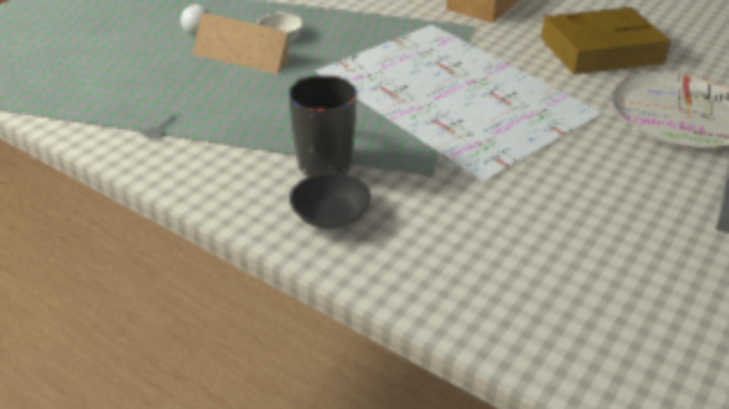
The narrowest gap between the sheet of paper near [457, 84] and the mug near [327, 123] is 8.5 cm.
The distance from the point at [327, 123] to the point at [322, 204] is 8.4 cm.
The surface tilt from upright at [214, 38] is 36°.
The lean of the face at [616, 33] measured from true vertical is 88°.
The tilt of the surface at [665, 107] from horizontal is 0°.
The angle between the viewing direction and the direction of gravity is 50°.
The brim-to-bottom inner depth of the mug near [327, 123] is 9.0 cm.
